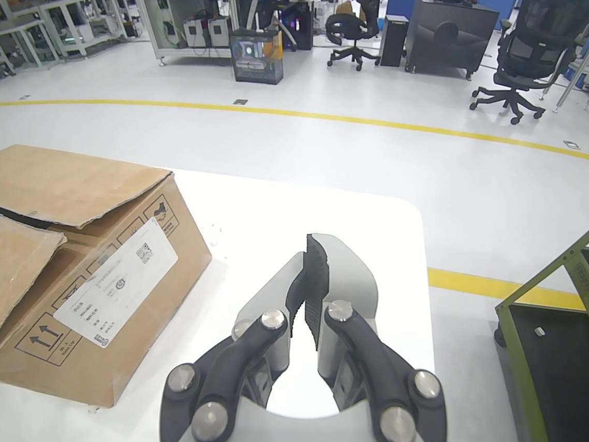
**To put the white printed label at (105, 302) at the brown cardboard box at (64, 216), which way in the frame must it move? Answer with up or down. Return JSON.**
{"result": "up"}

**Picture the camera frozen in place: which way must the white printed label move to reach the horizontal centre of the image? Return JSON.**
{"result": "right"}

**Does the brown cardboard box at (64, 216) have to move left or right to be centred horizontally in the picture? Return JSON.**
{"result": "right"}

